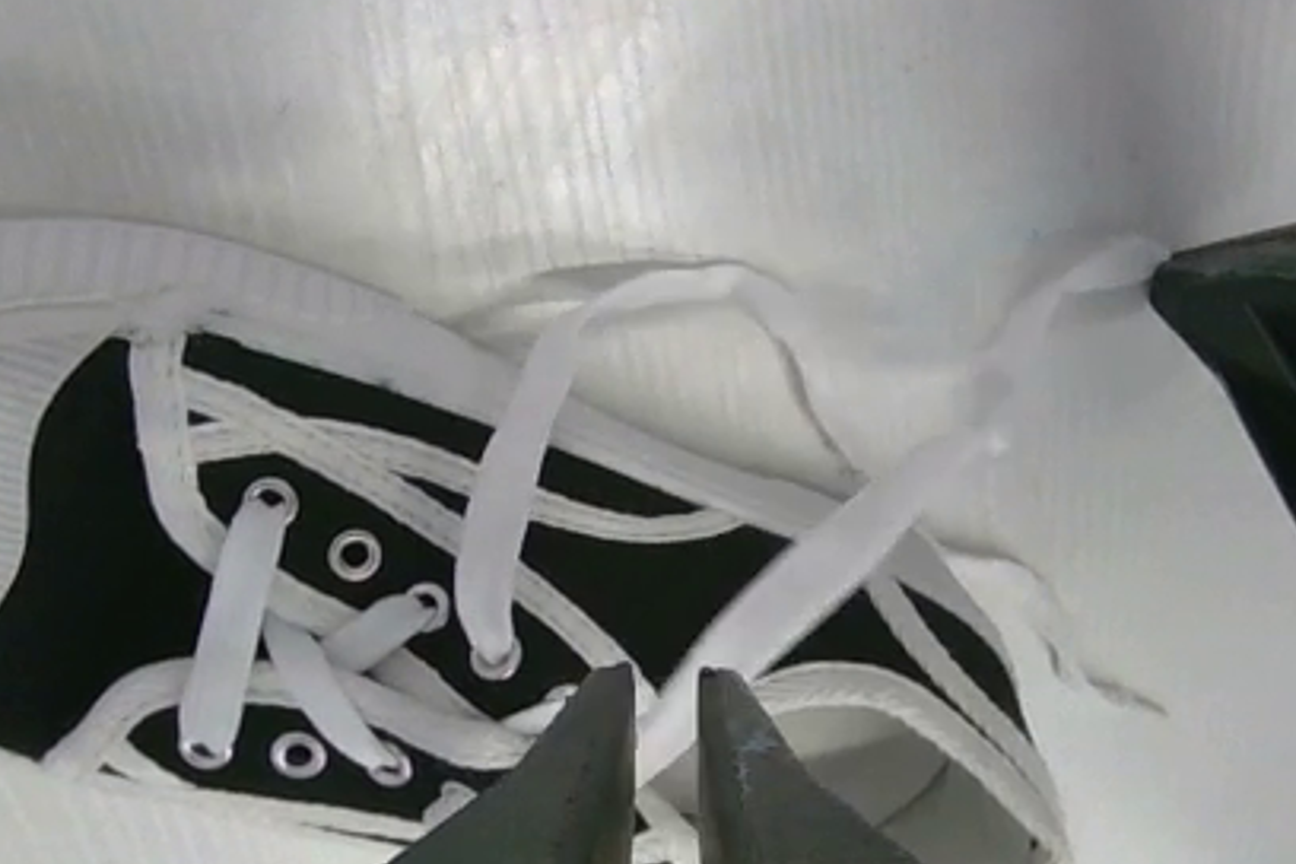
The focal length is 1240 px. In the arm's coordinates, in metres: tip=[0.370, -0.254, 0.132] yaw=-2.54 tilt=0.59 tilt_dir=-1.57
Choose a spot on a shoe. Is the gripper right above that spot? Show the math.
Shoe: at (147, 503)
Where the gripper would land: (467, 459)
Gap right in the image ≈ -0.058 m
Gap up in the image ≈ -0.004 m
Image right, in the arm's axes = (cos(yaw), sin(yaw)) = (cos(-2.54), sin(-2.54)) = (-0.824, -0.566)
Image up, in the arm's axes = (-sin(yaw), cos(yaw)) = (0.566, -0.824)
Move = gap right * image right + gap up * image up = -0.058 * (-0.824, -0.566) + (-0.004) * (0.566, -0.824) = (0.046, 0.036) m
New position = tip + move = (0.370, -0.254) + (0.046, 0.036) = (0.416, -0.218) m
Length of the move = sqrt(0.046^2 + 0.036^2) = 0.058 m
Lined up (within 0.02 m)? 0.058 >= 0.02, so no
